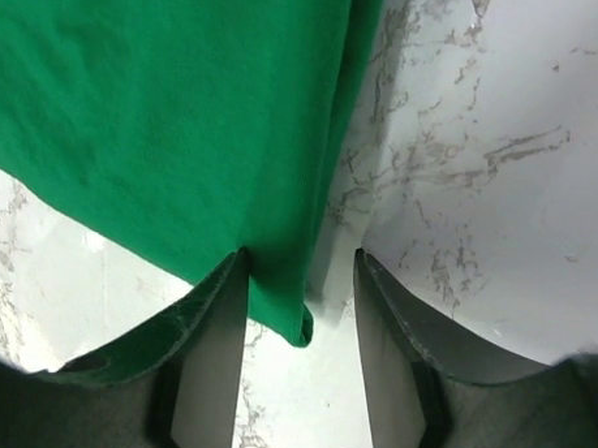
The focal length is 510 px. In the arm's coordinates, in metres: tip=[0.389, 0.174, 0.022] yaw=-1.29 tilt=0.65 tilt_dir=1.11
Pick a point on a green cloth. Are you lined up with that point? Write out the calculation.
Green cloth: pixel (147, 48)
Where the gripper would land, going straight down: (300, 267)
Offset right in the picture ≈ -0.051 m
Offset up in the picture ≈ 0.058 m
Picture right, in the arm's axes = (cos(yaw), sin(yaw)) = (cos(-1.29), sin(-1.29)) = (0.277, -0.961)
Picture up, in the arm's axes = (-sin(yaw), cos(yaw)) = (0.961, 0.277)
Move = offset right × picture right + offset up × picture up = -0.051 × (0.277, -0.961) + 0.058 × (0.961, 0.277) = (0.042, 0.065) m
Goal = tip + move = (0.389, 0.174) + (0.042, 0.065) = (0.431, 0.239) m
Distance to move = √(0.042² + 0.065²) = 0.077 m
Lined up (within 0.02 m)? 0.077 ≥ 0.02, so no
